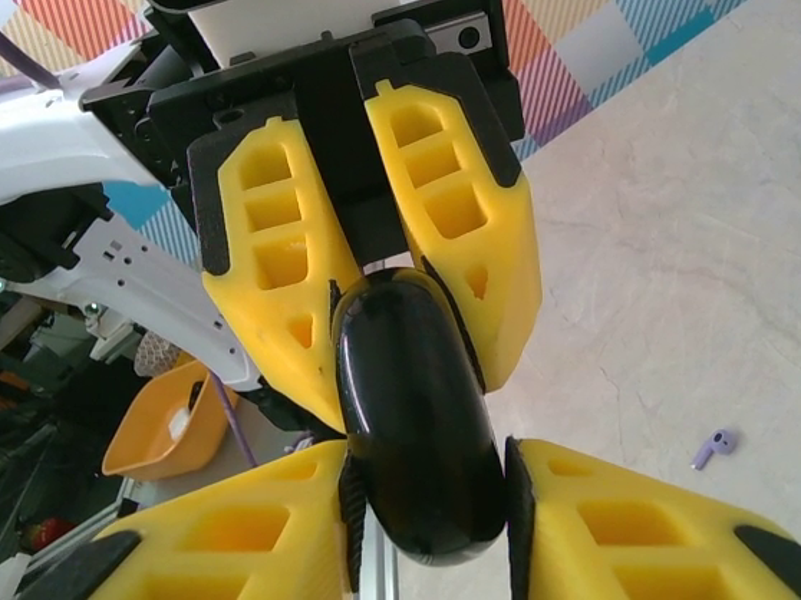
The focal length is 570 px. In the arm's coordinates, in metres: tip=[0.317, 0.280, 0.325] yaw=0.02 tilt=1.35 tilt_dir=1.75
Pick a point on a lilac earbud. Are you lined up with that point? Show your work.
Lilac earbud: pixel (722, 442)
Going straight down, the gripper lands at: (432, 470)
Gap right in the image ≈ 0.007 m
Gap up in the image ≈ 0.142 m
Image right, in the arm's axes = (cos(yaw), sin(yaw)) = (cos(0.02), sin(0.02)) = (1.000, 0.020)
Image up, in the arm's axes = (-sin(yaw), cos(yaw)) = (-0.020, 1.000)
Move = gap right × image right + gap up × image up = 0.007 × (1.000, 0.020) + 0.142 × (-0.020, 1.000) = (0.004, 0.142) m
Target = tip + move = (0.317, 0.280) + (0.004, 0.142) = (0.321, 0.422) m
Distance to move = √(0.004² + 0.142²) = 0.142 m
Lined up (within 0.02 m)? 0.142 ≥ 0.02, so no
